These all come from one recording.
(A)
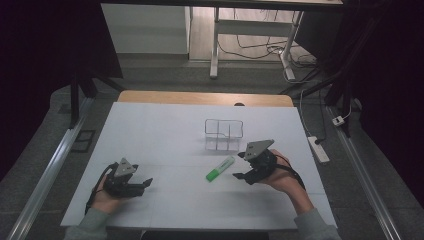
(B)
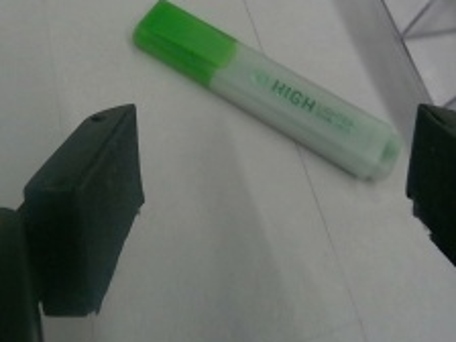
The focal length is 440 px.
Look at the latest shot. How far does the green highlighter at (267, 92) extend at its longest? 12.0 centimeters
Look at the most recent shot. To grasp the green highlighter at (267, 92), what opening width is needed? 2.3 centimeters
